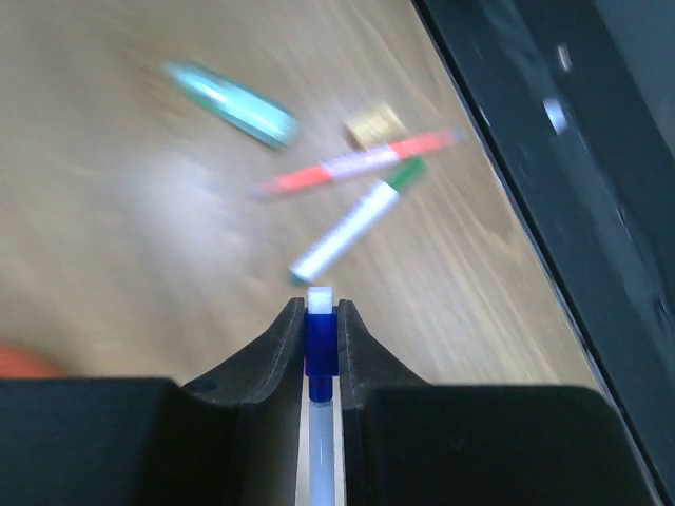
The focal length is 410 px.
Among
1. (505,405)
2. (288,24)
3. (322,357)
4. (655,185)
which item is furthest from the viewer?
(655,185)

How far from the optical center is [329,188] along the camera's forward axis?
11.21 inches

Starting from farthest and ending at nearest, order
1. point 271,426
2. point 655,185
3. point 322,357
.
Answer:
point 655,185 → point 322,357 → point 271,426

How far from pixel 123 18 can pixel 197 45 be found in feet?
0.169

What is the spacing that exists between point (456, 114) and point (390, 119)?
0.174 feet

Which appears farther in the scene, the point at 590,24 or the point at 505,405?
the point at 590,24

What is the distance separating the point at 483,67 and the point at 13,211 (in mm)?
336

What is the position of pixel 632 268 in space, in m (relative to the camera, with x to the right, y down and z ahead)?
(0.217, 0.008, 0.304)

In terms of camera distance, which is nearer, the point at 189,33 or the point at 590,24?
the point at 189,33

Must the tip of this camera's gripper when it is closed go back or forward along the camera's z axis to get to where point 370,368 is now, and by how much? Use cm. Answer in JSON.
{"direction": "back", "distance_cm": 6.3}

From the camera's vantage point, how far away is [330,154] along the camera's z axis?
0.286 m

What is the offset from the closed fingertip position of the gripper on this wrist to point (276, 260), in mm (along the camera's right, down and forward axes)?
(-36, -17, 129)

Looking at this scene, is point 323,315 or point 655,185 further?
point 655,185

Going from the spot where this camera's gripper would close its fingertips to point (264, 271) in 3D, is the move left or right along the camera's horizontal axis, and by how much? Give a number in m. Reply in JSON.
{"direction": "left", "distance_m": 0.045}

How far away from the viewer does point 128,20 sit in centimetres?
27.5

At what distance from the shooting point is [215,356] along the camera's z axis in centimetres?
27.2

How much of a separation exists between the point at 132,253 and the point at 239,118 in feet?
0.370

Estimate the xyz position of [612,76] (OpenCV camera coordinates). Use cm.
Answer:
(20.6, -13.8, 30.9)

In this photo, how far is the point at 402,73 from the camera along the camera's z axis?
294 mm

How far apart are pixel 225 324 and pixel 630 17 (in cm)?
37.7

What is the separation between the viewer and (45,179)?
0.870 ft

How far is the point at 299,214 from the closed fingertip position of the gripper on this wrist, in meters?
0.143

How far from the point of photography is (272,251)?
0.914 ft

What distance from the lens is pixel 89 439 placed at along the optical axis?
31mm

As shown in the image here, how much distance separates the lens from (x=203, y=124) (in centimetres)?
27.7

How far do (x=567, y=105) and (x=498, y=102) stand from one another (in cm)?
5.4

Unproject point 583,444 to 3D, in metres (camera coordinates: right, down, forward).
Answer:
(0.018, 0.014, 0.031)
